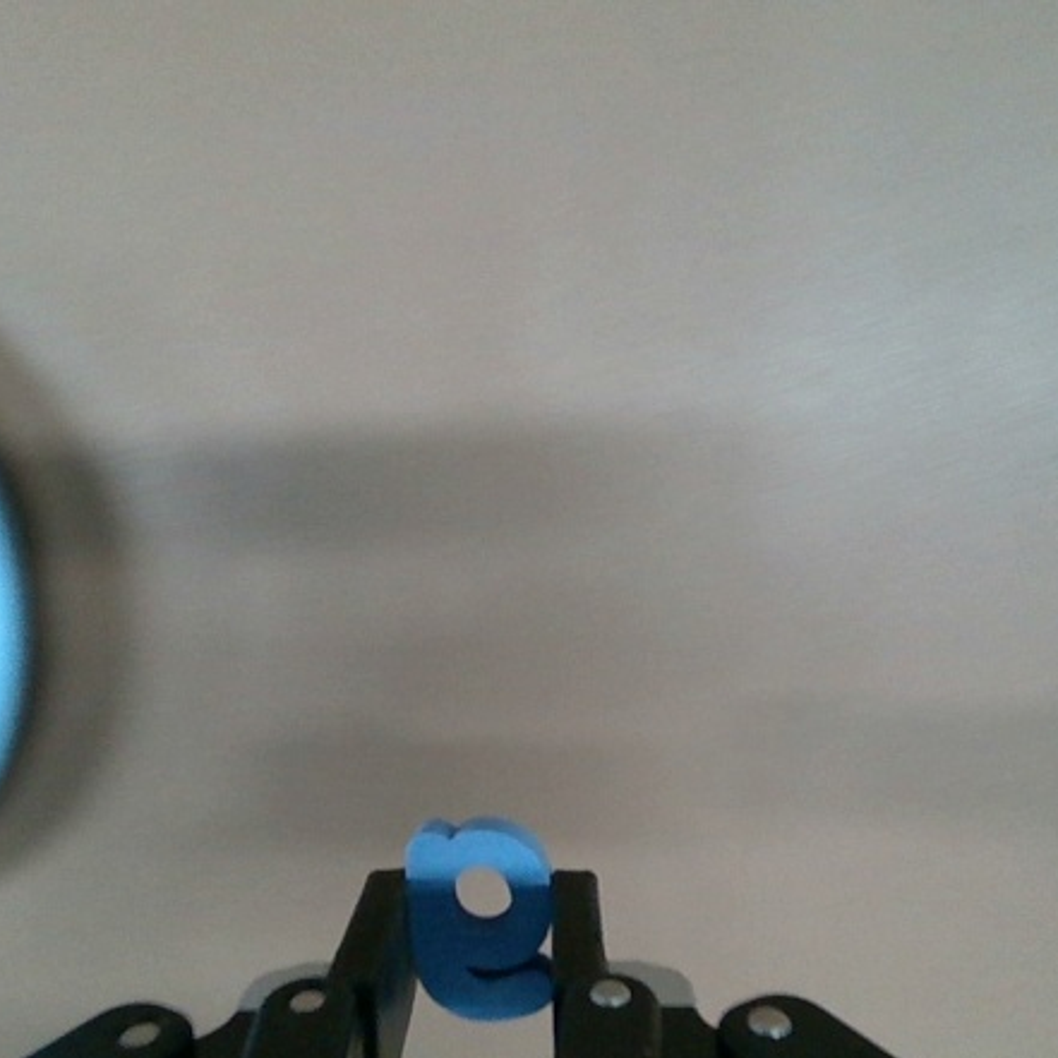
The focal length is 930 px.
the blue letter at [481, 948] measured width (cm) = 2.2
